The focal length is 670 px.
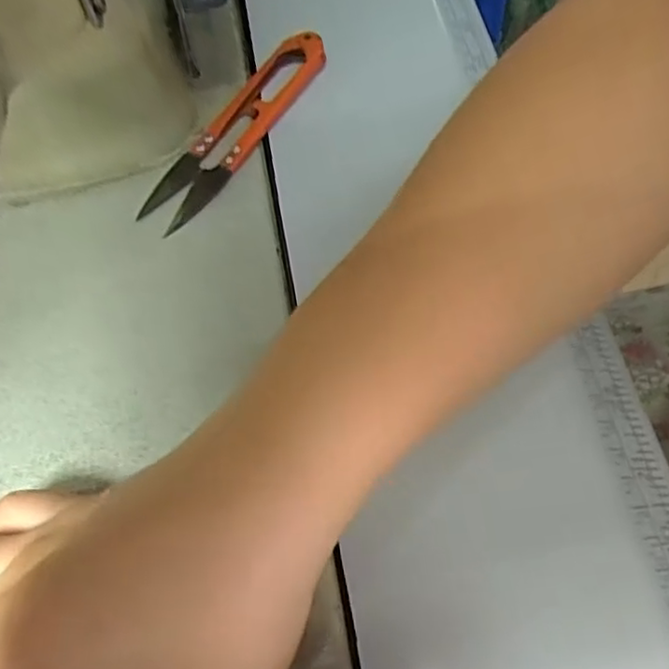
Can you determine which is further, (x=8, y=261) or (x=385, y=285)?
(x=8, y=261)

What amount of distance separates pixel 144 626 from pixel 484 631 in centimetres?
10.5

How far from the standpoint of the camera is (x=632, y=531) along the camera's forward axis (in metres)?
0.219

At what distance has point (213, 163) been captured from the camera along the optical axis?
297 mm

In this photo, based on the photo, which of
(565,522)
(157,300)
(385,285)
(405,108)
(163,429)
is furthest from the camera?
(405,108)

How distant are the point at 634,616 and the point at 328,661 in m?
0.095

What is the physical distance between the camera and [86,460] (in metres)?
0.241

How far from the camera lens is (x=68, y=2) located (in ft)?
0.535

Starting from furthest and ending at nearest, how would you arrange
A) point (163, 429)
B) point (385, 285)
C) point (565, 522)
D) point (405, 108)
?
point (405, 108), point (163, 429), point (565, 522), point (385, 285)

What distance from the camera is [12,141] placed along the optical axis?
0.282 metres

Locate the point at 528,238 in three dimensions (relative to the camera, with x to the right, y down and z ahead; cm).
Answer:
(5.6, -2.8, 19.4)

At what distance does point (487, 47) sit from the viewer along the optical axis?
1.102 feet

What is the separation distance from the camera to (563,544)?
0.706 ft

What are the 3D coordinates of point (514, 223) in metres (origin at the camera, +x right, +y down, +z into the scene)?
(0.051, -0.032, 0.192)

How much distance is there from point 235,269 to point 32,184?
0.102m

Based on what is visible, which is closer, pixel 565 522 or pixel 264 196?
pixel 565 522

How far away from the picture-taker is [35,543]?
192mm

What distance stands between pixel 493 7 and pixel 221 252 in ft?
2.074

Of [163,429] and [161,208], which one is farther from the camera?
[161,208]

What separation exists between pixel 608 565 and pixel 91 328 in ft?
0.666

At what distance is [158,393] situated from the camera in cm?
25.1

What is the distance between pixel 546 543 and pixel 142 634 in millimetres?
127

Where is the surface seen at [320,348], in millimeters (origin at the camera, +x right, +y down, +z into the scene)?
(-4, 4, 182)
